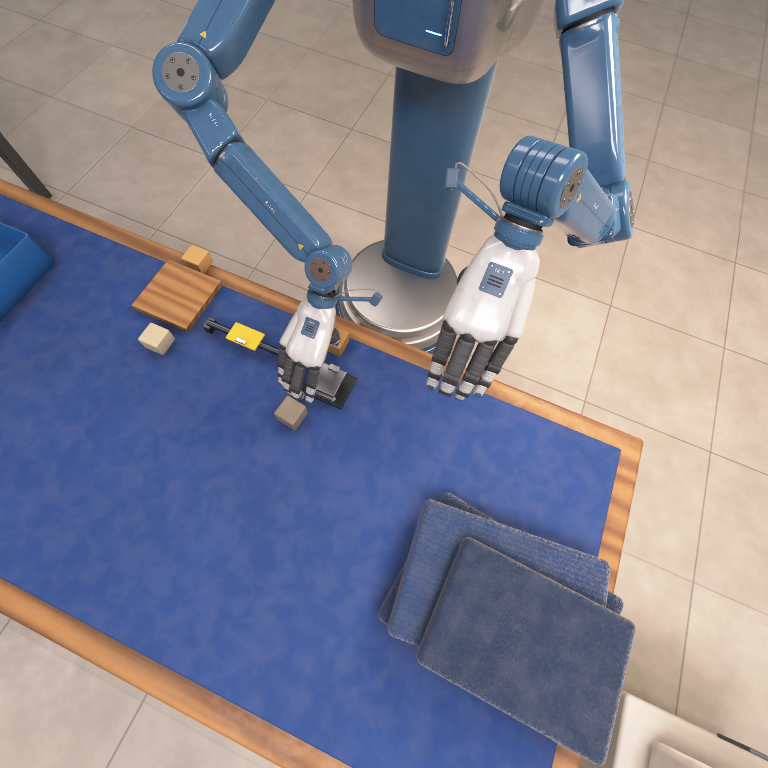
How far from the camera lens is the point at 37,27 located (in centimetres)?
301.8

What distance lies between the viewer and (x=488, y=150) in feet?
9.010

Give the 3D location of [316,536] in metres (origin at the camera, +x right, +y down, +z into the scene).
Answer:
(-0.160, 0.361, 1.035)

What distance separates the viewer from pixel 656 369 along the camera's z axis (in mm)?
2184

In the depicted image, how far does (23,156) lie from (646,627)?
12.996ft

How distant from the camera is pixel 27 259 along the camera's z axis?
1216mm

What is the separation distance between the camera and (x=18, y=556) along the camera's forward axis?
0.988 meters

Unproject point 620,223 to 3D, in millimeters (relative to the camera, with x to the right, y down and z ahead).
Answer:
(455, -309, 842)

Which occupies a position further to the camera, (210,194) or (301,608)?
(210,194)

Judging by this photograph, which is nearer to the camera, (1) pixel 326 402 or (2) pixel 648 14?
(1) pixel 326 402

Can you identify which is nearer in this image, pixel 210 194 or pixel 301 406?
pixel 301 406

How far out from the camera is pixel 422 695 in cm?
92.0

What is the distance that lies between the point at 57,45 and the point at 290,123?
174.7cm

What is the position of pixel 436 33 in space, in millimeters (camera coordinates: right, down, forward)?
(107, -714, 891)

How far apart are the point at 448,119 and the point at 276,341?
2.712ft

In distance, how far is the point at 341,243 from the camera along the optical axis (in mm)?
2403

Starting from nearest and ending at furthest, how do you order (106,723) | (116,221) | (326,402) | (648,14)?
1. (326,402)
2. (106,723)
3. (116,221)
4. (648,14)

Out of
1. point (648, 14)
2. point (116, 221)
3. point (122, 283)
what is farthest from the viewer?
point (648, 14)

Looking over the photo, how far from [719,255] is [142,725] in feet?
11.482

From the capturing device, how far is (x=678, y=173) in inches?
108.05

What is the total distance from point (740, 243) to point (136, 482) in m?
3.228

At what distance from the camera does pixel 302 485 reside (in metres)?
1.080

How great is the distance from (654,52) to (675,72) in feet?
0.805
